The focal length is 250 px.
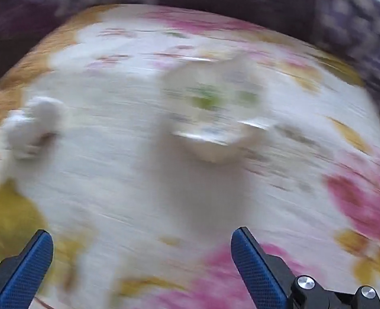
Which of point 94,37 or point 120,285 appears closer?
point 120,285

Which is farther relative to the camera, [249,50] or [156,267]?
[249,50]

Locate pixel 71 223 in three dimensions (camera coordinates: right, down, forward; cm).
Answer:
(-8.8, 5.2, 16.6)

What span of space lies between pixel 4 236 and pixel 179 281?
5.73 inches

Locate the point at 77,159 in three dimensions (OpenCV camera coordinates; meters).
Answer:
(-0.094, 0.004, 0.193)

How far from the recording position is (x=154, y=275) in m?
0.153

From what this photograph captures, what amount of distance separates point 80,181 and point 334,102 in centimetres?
26.8

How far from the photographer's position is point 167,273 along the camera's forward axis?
6.07 inches

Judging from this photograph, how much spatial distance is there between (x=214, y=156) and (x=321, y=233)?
0.106 meters

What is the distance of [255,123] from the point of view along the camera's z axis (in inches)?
6.79

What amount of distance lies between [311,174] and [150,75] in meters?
0.174

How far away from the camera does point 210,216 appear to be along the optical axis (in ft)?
0.577

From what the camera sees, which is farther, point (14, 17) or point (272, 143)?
point (14, 17)

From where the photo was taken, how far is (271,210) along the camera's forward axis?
0.179m

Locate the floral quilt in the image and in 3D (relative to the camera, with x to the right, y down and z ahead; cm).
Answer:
(187,206), at (-0.1, 3.8, 17.9)

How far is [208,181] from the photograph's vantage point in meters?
0.189

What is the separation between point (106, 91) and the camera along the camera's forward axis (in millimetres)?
227

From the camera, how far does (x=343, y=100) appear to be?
0.804 feet
